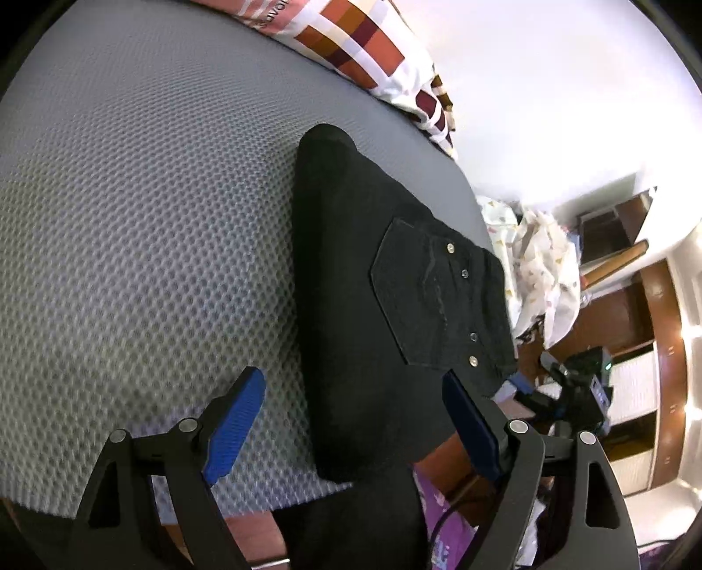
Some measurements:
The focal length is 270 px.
[request] Depth to the spot at pixel <528, 172>, please. Reply in plain English.
[reply] 78.8cm or so.
[request] Depth estimate for the spot at pixel <289, 290>, please. Reply in plain English.
[reply] The camera is 16.3cm from the spot at pixel <289, 290>.
[request] I need to know: is the spot at pixel <485, 444> nearer the camera than the spot at pixel <440, 158> is? Yes or no?
[reply] yes
[request] Say the depth of the spot at pixel <234, 215>. Reply in plain English.
[reply] It's roughly 15.0cm from the lens.
